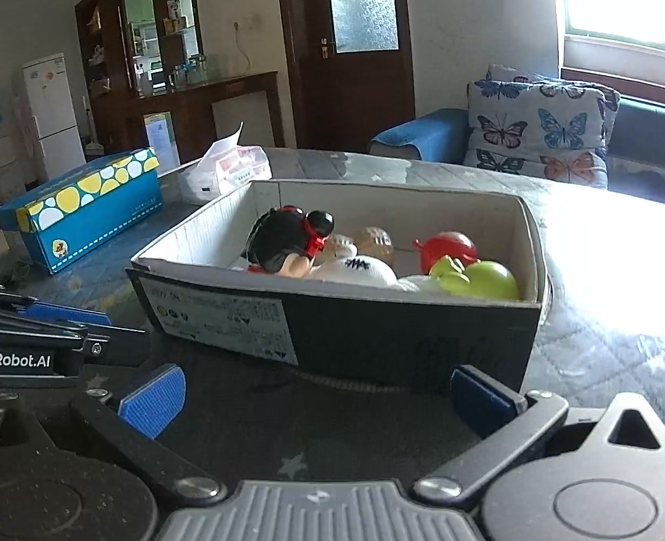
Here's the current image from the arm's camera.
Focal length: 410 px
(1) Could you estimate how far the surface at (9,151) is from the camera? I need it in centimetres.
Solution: 317.3 centimetres
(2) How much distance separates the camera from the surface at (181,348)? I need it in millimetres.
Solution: 310 millimetres
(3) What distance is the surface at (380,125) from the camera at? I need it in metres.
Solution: 2.449 metres
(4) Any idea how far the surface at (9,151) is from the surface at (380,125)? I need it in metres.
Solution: 3.744 metres
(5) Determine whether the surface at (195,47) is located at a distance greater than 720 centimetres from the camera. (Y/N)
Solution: N
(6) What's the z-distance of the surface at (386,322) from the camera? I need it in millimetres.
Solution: 226 millimetres
